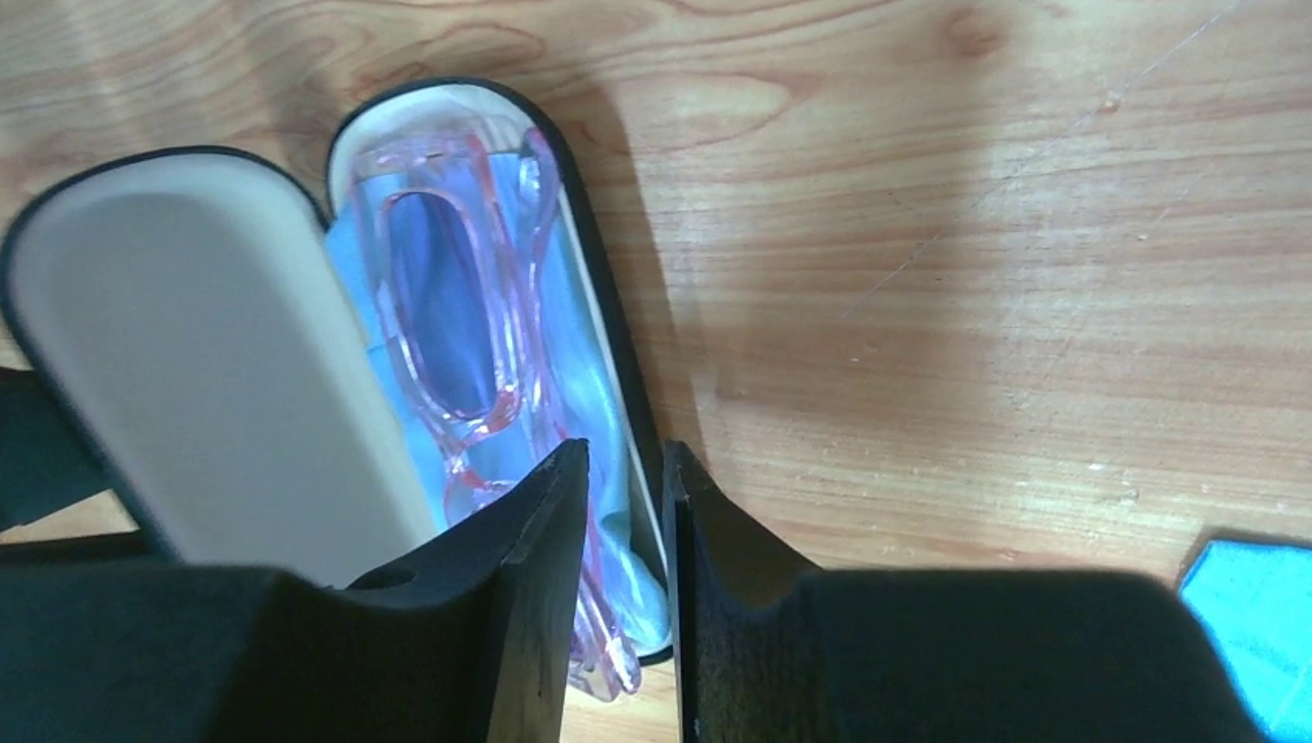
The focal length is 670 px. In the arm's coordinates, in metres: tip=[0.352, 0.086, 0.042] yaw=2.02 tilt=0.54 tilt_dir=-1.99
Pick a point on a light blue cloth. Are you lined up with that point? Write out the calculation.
Light blue cloth: pixel (1246, 592)
Spot straight below the gripper: (641, 431)
Error right in the picture ≈ 0.127 m
Error up in the picture ≈ -0.017 m
Picture right, in the arm's axes = (cos(yaw), sin(yaw)) = (cos(2.02), sin(2.02)) = (-0.434, 0.901)
Picture up, in the arm's axes = (-sin(yaw), cos(yaw)) = (-0.901, -0.434)
Move = error right * picture right + error up * picture up = 0.127 * (-0.434, 0.901) + (-0.017) * (-0.901, -0.434) = (-0.040, 0.122) m
New position = tip + move = (0.352, 0.086) + (-0.040, 0.122) = (0.312, 0.208) m
Distance to move = sqrt((-0.040)^2 + 0.122^2) = 0.128 m
Lined up (within 0.02 m)? 0.128 >= 0.02, so no
